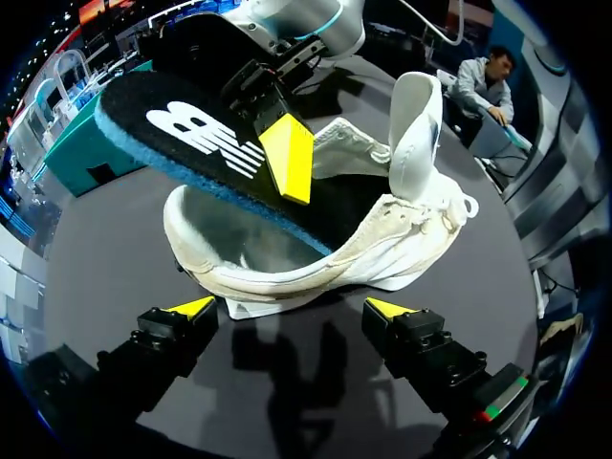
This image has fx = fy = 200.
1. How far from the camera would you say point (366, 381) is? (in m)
0.139 m
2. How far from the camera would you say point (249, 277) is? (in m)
0.105 m
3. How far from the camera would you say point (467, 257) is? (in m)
0.195 m
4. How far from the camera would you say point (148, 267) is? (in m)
0.184 m
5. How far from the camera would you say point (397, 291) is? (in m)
0.180 m
